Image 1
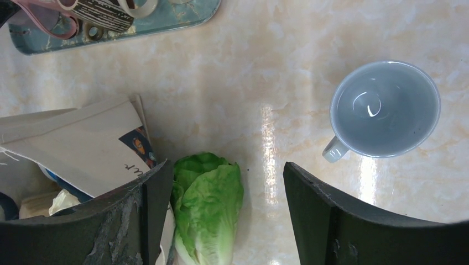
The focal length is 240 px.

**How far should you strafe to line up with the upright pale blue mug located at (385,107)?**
For the upright pale blue mug located at (385,107): 17.6 centimeters to the right.

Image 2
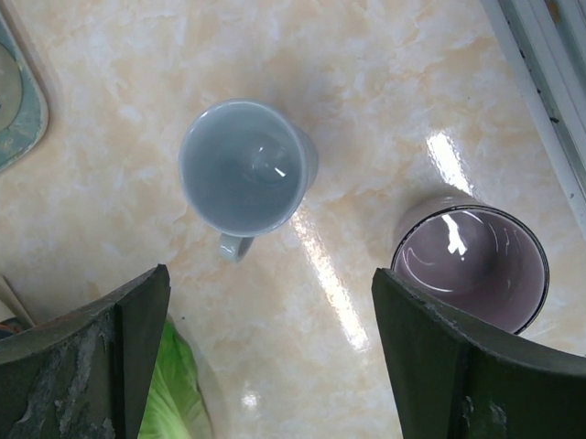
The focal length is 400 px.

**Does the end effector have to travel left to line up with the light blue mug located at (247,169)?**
Yes.

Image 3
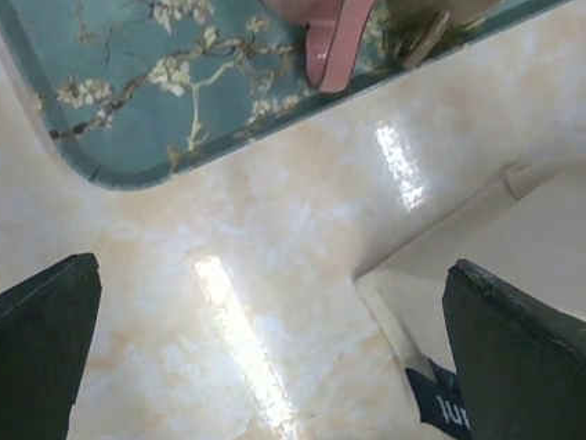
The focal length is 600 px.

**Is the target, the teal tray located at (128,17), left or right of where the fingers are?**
Left for the teal tray located at (128,17).

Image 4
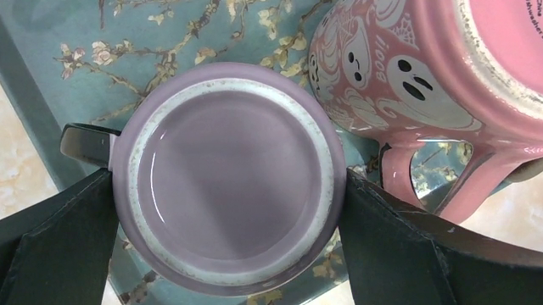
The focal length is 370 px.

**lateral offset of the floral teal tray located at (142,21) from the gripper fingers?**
Best guess: 4.9 centimeters to the left.

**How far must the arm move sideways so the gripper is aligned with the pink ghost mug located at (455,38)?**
For the pink ghost mug located at (455,38): 6.1 centimeters to the right.

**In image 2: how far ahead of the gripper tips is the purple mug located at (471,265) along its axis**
The purple mug located at (471,265) is 9.4 centimeters ahead.

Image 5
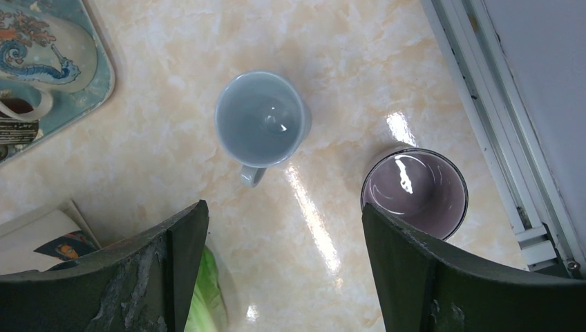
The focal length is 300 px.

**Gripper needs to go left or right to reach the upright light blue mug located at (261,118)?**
Looks like left.

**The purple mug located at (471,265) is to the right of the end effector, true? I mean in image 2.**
Yes.

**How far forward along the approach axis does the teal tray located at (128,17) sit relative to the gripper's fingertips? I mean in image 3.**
Approximately 23.3 centimeters.

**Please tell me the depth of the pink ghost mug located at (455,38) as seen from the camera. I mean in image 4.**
It's about 9.7 centimeters away.

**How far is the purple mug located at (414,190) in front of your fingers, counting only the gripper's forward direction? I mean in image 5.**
11.7 centimeters from the fingertips.

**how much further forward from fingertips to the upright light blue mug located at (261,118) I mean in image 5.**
18.3 centimeters more.

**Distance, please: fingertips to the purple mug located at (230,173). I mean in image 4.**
2.9 centimeters away.

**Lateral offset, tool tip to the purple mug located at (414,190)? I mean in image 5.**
My estimate is 14.2 centimeters to the right.

